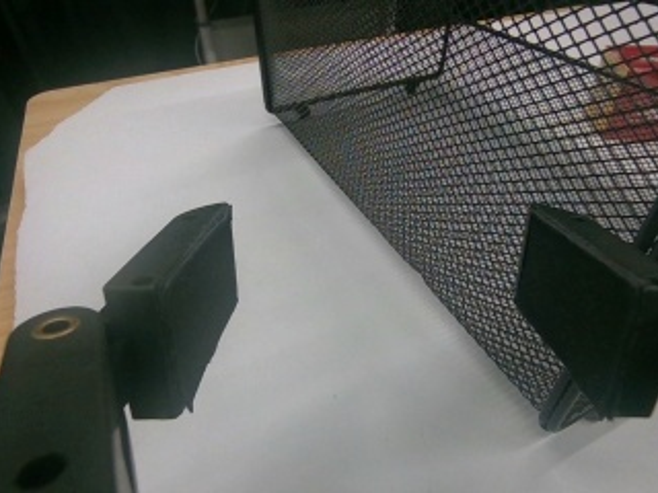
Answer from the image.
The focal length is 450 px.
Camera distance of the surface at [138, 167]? 33 cm
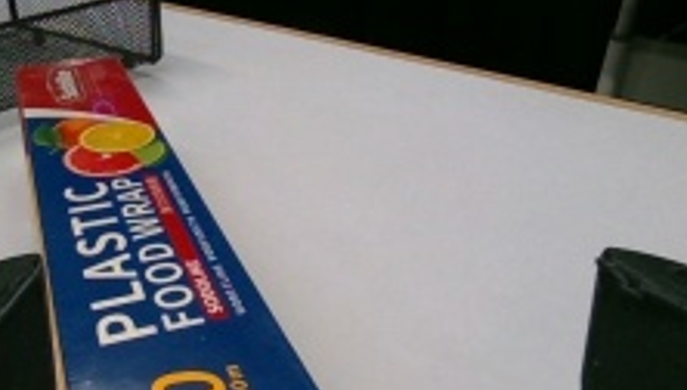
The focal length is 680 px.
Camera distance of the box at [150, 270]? 18 cm
